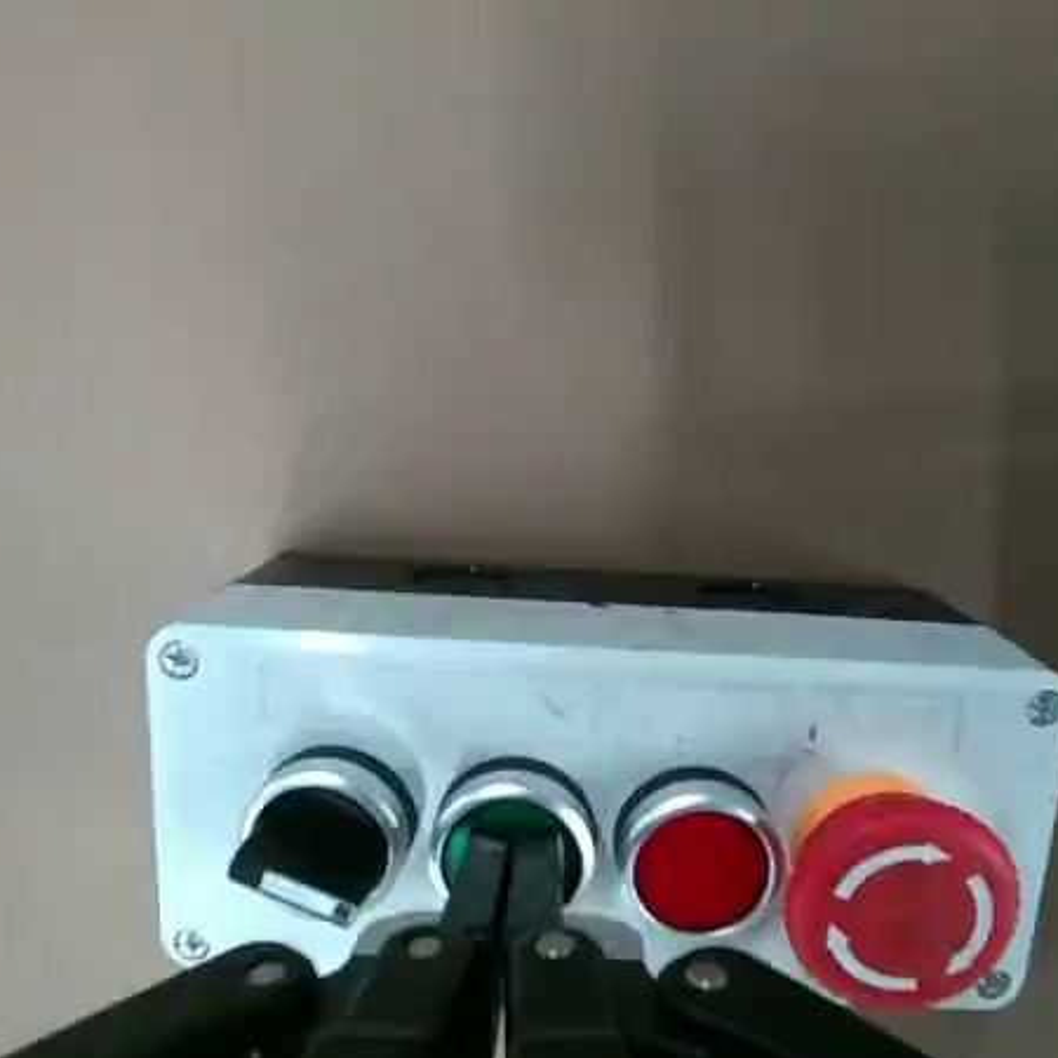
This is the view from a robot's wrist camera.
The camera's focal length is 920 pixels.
direct distance the red button at (701, 859)–the control box at (605, 809) (cm)	2
camera depth of the red mushroom stop at (901, 887) (cm)	15
the red button at (701, 859) aperture needed (cm)	2
camera depth of the black selector knob at (318, 828) (cm)	16
